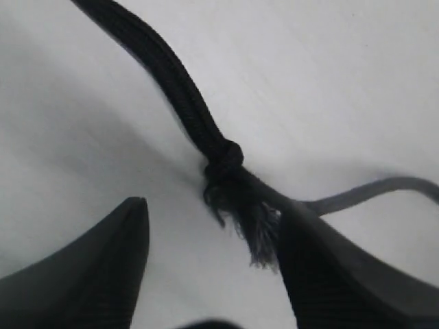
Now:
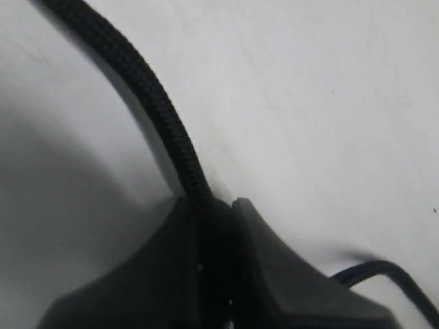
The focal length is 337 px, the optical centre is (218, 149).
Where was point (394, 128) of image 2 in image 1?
[418, 46]
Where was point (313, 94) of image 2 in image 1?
[328, 25]
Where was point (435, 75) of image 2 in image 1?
out of view
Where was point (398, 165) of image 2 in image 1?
[428, 81]
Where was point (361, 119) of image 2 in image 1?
[380, 42]
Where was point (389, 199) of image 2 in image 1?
[421, 113]
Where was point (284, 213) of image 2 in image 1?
[313, 129]
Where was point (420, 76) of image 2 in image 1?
out of view
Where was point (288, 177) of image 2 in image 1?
[313, 98]
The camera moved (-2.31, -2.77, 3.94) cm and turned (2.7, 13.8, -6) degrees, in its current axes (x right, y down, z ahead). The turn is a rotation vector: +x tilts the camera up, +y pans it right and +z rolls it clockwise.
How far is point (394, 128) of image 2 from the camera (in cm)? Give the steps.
Same point in image 1: (418, 46)
Lens distortion: small
Corrected for the turn = (418, 46) rotated by (-2.7, -13.8, 6) degrees = (326, 88)
Disparity in x = 326 - 394 = -68 px
Pixels from centre = 326 - 218 = 108 px
Depth = (focal length × move right - pixels from centre × move ahead) / disparity = (337 × (-2.31) - 108 × 3.94) / (-68) = (-778.47 - 425.52) / (-68) = -1203.99 / (-68) = 17.7 cm
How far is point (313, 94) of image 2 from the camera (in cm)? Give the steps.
Same point in image 1: (328, 25)
Lens distortion: small
Corrected for the turn = (328, 25) rotated by (-2.7, -13.8, 6) degrees = (253, 56)
Disparity in x = 253 - 313 = -60 px
Pixels from centre = 253 - 218 = 35 px
Depth = (focal length × move right - pixels from centre × move ahead) / disparity = (337 × (-2.31) - 35 × 3.94) / (-60) = (-778.47 - 137.9) / (-60) = -916.37 / (-60) = 15.3 cm
